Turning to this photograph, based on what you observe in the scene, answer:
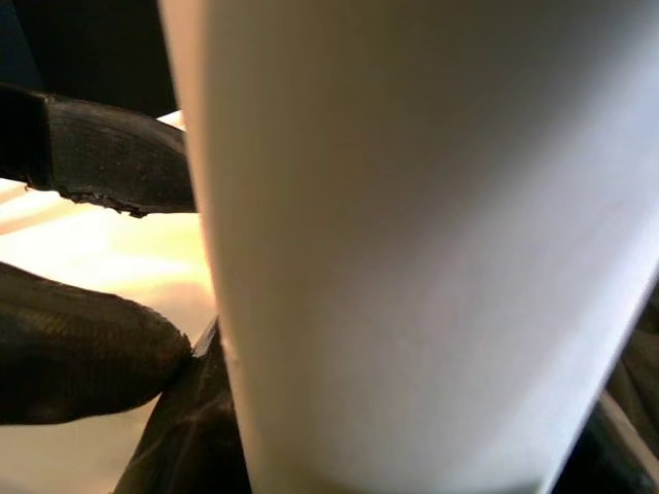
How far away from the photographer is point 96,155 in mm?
110

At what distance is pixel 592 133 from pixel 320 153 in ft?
0.092

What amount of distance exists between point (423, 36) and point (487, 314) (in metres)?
0.032

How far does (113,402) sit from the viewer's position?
0.065m

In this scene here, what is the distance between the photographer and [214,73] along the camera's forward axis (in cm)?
4.4

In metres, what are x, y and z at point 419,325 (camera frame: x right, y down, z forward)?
(0.011, 0.010, 0.051)

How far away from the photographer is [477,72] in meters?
0.040

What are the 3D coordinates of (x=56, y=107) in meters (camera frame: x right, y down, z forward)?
(-0.066, -0.032, 0.100)

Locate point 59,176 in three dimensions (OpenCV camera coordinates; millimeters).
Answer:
(-71, -17, 109)

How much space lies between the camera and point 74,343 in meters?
0.063

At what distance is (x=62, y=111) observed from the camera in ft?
0.335

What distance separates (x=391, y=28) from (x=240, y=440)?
0.186 ft

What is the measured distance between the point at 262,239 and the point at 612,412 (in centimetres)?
5.6

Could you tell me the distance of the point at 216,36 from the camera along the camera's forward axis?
0.139 feet

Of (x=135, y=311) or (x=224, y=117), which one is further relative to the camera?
(x=135, y=311)

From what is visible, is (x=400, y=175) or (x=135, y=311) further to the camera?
(x=135, y=311)

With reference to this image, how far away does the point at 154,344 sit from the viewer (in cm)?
6.7

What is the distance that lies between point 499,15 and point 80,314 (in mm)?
68

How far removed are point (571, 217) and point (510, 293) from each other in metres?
0.011

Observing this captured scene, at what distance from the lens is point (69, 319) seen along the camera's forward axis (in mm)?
63

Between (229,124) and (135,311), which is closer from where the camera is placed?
(229,124)
